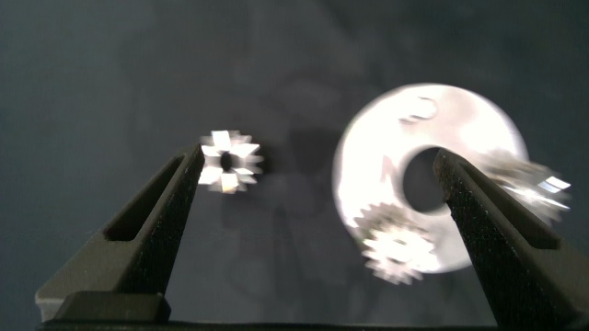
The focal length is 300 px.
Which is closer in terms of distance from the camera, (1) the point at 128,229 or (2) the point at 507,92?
(1) the point at 128,229

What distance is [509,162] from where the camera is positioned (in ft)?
0.694

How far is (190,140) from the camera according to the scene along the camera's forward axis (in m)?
0.216

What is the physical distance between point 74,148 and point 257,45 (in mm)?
153

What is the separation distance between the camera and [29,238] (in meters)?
0.221

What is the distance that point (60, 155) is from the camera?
0.216 metres

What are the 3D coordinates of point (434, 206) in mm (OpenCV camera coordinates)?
(104, 30, 220)

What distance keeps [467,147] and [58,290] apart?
23.2cm

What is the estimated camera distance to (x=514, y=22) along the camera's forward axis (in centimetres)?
21.3

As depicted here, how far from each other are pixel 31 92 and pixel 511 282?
0.292 metres

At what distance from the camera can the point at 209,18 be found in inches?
8.23

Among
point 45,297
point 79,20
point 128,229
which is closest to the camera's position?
point 45,297

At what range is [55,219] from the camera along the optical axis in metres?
0.220

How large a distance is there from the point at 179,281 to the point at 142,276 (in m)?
0.170

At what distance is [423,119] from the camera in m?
0.211

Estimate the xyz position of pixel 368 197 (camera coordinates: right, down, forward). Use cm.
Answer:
(5.3, 2.3, 21.4)

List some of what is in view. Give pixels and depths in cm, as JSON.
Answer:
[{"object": "disc", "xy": [369, 157], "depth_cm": 21.2}]

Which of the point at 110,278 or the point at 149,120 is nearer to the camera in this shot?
the point at 110,278
